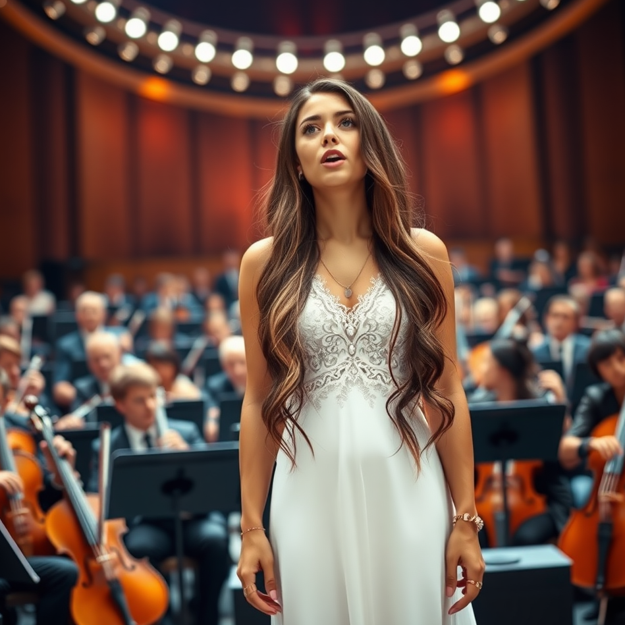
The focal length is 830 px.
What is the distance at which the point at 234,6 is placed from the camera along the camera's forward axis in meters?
11.4

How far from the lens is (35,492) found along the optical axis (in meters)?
3.23

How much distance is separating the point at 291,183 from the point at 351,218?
0.14 m

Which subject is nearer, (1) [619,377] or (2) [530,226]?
(1) [619,377]

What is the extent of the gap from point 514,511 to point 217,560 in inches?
49.4

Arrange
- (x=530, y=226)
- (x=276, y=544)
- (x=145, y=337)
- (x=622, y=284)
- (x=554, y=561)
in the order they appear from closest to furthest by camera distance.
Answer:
(x=276, y=544) → (x=554, y=561) → (x=622, y=284) → (x=145, y=337) → (x=530, y=226)

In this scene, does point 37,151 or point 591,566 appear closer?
point 591,566

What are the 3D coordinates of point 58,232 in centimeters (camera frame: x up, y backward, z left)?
(109, -1134, 346)

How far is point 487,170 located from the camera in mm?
12852

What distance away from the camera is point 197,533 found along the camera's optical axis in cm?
347

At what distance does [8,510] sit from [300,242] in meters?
1.95

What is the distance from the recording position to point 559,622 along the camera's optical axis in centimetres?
270

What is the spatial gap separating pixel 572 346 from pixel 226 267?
712 cm

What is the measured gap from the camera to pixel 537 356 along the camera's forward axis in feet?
17.8

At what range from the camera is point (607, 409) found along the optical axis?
3.41m

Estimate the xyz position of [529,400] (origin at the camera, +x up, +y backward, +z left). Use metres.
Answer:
(-0.39, -3.69, -0.96)

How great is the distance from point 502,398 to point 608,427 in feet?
1.93

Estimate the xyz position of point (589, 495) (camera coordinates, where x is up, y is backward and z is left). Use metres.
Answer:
(-0.69, -3.15, -1.05)

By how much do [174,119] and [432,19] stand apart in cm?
434

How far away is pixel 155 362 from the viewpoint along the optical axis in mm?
4789

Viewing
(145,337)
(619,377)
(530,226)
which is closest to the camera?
(619,377)

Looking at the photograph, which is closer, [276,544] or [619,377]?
[276,544]

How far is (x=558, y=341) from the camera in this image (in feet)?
18.3
